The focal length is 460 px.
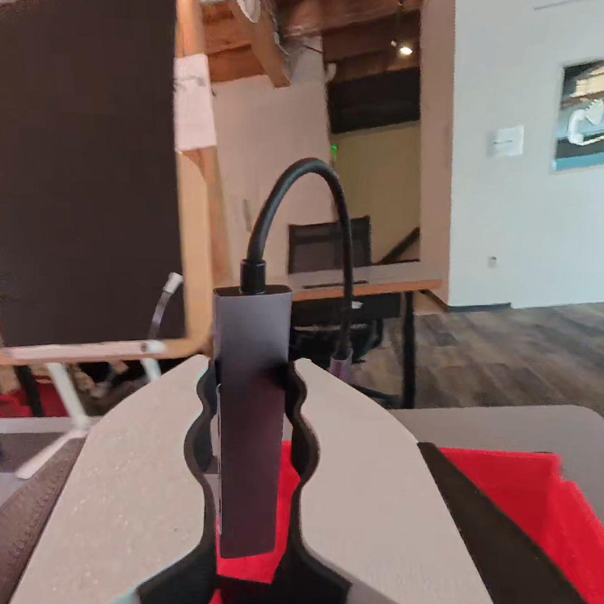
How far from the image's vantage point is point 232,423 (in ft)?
0.43

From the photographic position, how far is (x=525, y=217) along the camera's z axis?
4.58m

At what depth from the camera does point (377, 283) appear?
176.7 cm

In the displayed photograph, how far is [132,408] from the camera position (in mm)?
97

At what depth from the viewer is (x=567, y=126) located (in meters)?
4.48

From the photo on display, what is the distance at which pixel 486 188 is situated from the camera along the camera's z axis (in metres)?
4.58
